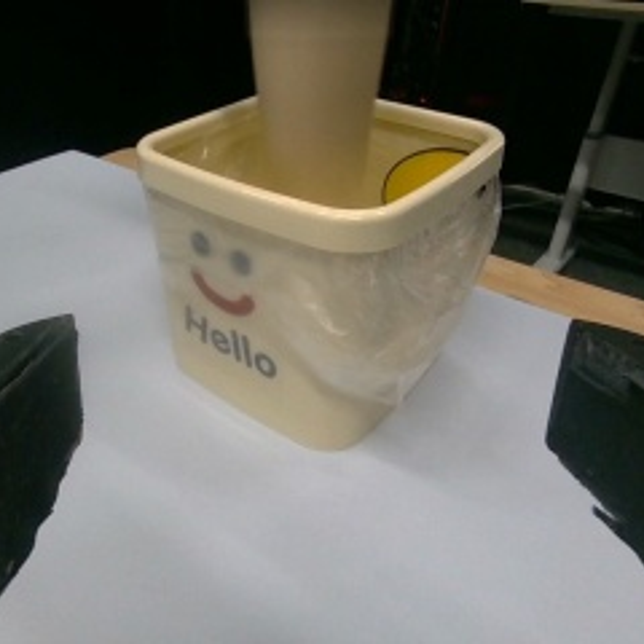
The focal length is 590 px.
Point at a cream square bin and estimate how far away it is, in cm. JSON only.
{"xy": [317, 288], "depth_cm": 25.9}
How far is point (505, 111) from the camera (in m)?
2.050
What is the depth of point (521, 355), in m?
0.399
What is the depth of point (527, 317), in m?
0.435
